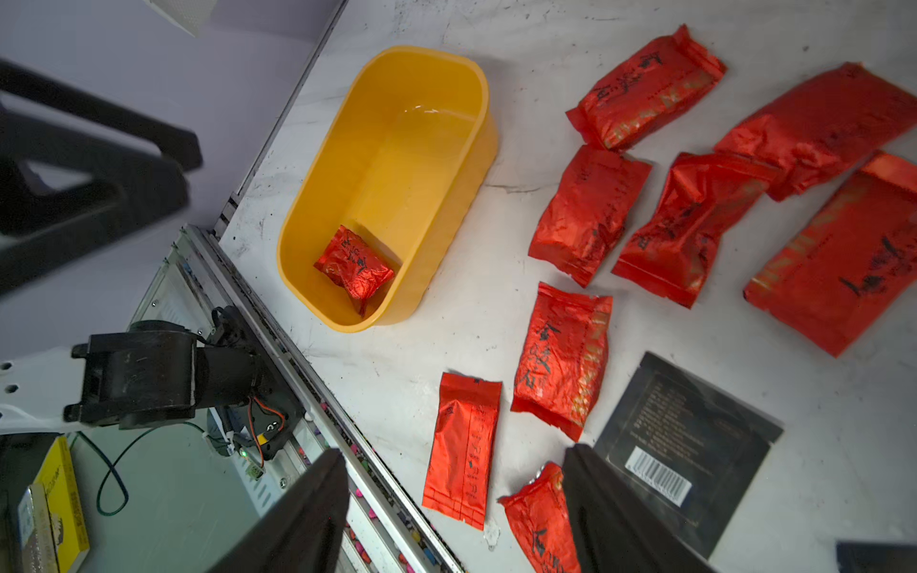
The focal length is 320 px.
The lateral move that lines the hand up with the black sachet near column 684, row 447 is 15.1 cm to the right.
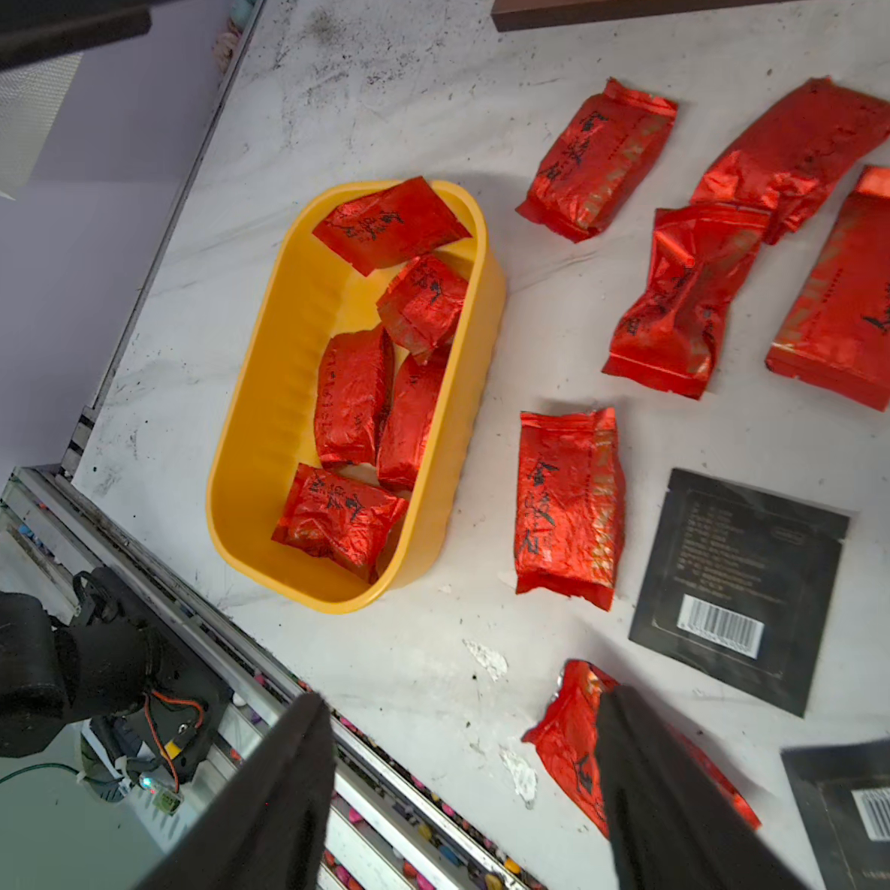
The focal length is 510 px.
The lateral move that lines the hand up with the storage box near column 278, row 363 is 13.4 cm to the left.
